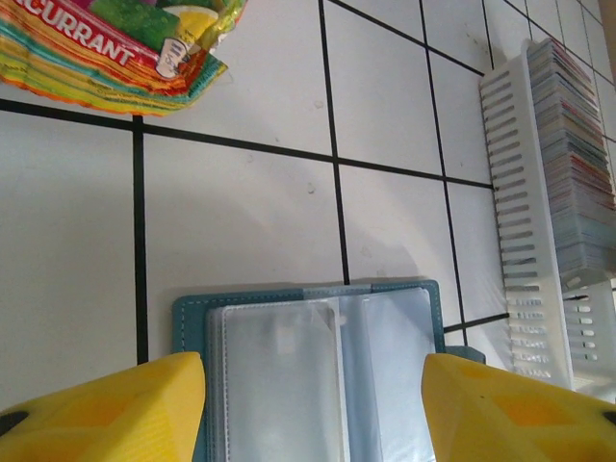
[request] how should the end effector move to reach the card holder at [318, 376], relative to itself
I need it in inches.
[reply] Right: 0.1 inches, down: 2.2 inches, forward: 2.0 inches.
